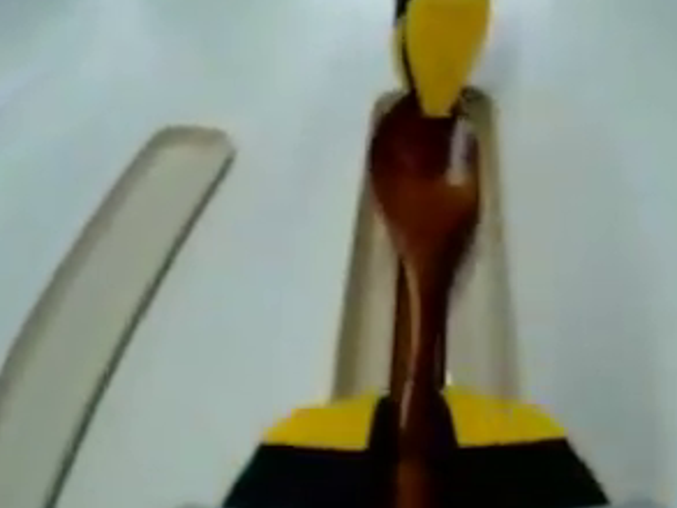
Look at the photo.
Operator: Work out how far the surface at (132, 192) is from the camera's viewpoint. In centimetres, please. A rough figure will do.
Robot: 23
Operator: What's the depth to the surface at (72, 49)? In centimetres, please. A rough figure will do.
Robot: 37
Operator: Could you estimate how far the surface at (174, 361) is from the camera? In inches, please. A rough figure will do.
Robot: 7
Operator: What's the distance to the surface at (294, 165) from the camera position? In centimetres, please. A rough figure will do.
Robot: 22
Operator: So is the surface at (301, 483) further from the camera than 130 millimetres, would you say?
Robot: no
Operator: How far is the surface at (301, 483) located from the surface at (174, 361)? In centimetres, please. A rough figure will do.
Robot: 10
